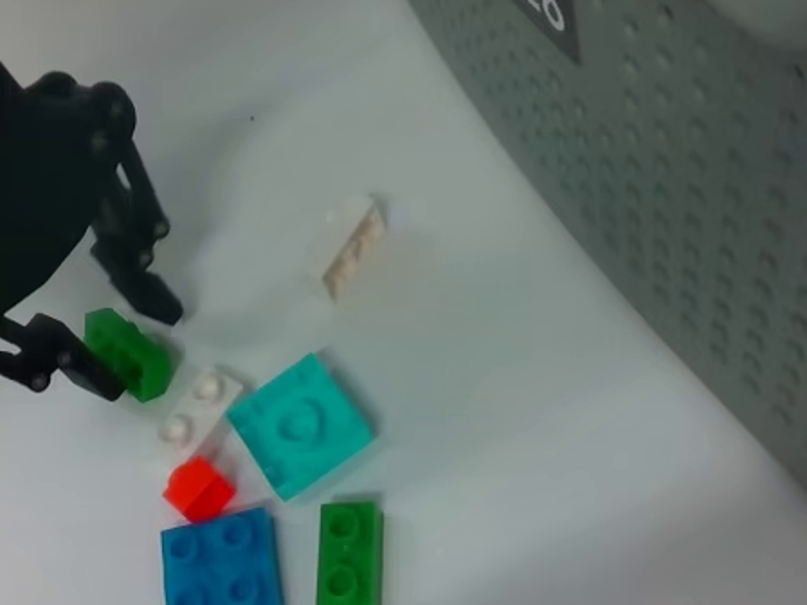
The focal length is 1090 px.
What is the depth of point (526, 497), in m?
0.29
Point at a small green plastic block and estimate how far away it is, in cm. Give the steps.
Pixel: (130, 353)
Opposite edges: (94, 312), (167, 389)
Apparent span = √((167 - 94)² + (389 - 312)²) = 106 px
Actual span ≈ 3.5 cm
Distance = focal length × actual span / apparent span = 1090 × 3.5 / 106 = 36.0 cm
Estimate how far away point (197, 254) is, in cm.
36.6
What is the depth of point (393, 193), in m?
0.35
